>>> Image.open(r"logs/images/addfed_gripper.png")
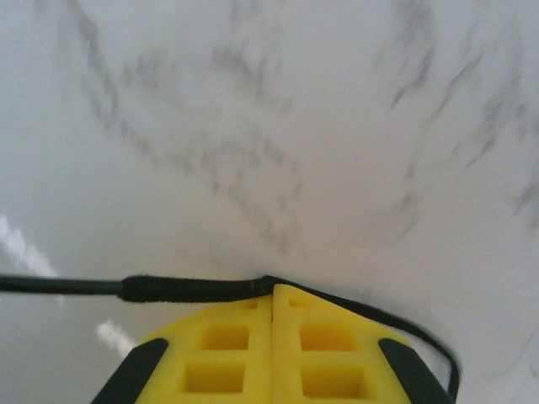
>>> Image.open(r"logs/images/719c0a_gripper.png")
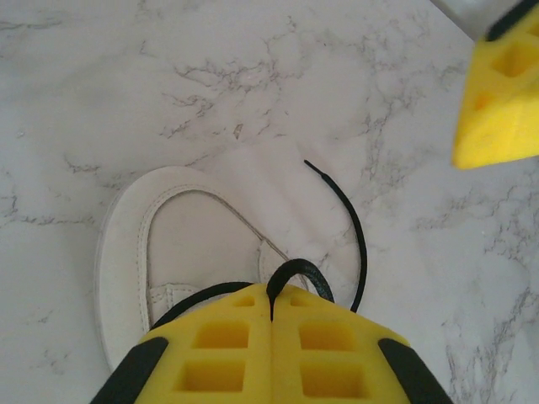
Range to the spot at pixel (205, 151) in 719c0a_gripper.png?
217 mm
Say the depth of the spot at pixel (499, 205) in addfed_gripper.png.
106 mm
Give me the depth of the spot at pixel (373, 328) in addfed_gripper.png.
68 mm
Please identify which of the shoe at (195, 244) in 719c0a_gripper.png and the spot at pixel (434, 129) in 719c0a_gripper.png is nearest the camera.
The shoe at (195, 244) in 719c0a_gripper.png
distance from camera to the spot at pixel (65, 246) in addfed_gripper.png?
70 mm
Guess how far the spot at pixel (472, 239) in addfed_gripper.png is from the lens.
109 mm
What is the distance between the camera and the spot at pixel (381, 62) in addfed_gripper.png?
76 mm
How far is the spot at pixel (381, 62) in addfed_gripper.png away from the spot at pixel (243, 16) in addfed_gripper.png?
34 mm
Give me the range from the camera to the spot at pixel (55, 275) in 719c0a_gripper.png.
156 mm
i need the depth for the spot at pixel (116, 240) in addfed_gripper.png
73 mm
